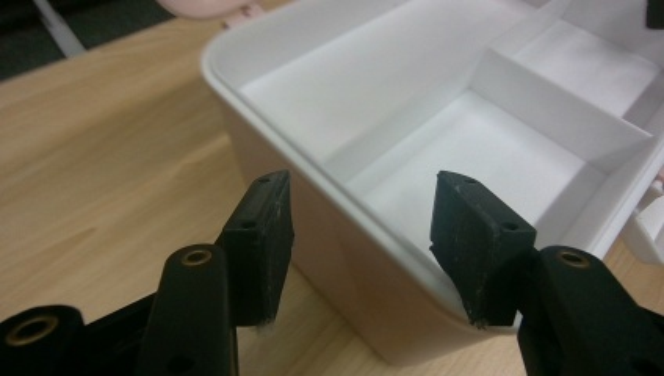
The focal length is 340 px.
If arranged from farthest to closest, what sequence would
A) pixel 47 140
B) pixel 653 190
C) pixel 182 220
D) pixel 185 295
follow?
pixel 47 140, pixel 182 220, pixel 653 190, pixel 185 295

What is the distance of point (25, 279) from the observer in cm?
21.0

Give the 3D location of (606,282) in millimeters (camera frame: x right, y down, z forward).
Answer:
(50, 17, 61)

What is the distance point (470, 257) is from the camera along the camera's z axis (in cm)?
7.9

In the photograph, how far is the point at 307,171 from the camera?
0.10 metres

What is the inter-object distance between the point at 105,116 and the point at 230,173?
0.13 metres

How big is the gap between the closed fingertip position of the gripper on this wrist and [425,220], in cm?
2.7

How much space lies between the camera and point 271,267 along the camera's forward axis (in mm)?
80

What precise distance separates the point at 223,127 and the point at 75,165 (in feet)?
0.37

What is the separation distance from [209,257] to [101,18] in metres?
1.82

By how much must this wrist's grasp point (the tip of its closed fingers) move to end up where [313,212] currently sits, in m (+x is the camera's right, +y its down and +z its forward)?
(-0.016, 0.001, 0.002)

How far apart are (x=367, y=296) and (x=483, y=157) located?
79mm

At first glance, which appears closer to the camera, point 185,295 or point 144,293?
point 185,295

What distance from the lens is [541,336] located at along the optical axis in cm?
6.7

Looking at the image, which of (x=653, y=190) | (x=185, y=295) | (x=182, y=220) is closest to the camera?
(x=185, y=295)

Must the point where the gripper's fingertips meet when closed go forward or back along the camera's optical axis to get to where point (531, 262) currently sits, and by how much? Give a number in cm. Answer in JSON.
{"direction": "back", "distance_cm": 4.3}

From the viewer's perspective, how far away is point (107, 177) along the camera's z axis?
0.834 feet

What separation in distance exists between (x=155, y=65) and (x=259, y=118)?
28.2 centimetres

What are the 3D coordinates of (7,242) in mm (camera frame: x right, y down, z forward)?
(-215, 36, 223)

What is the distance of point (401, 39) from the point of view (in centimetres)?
19.5

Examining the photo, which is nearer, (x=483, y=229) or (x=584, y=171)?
(x=483, y=229)

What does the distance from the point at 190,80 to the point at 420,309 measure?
30.5 centimetres

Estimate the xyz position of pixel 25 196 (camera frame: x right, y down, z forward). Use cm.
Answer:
(-22.0, 0.6, 24.2)

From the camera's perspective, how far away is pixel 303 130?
0.505 ft

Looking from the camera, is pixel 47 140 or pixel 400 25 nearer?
pixel 400 25

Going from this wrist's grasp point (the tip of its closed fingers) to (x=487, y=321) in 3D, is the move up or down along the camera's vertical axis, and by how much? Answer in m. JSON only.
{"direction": "down", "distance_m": 0.022}

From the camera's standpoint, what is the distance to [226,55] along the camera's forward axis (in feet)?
0.48
